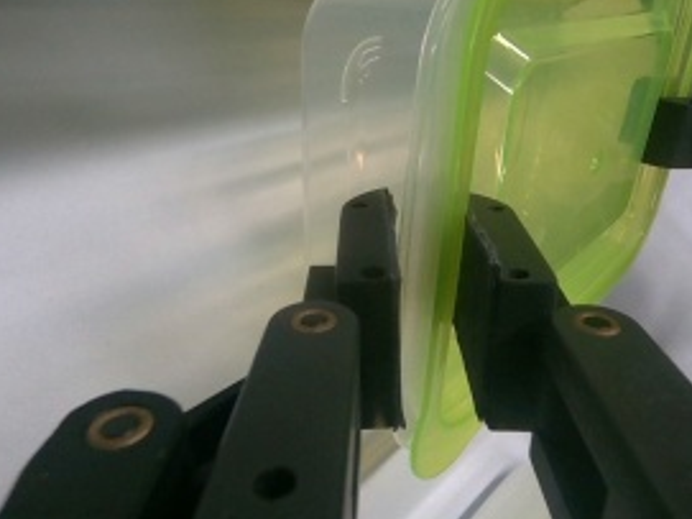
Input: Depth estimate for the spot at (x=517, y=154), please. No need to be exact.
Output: 18 centimeters
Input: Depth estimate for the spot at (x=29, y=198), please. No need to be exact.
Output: 13 centimeters
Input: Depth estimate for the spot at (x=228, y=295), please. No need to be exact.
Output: 15 centimeters
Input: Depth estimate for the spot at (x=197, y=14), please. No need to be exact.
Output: 16 centimeters
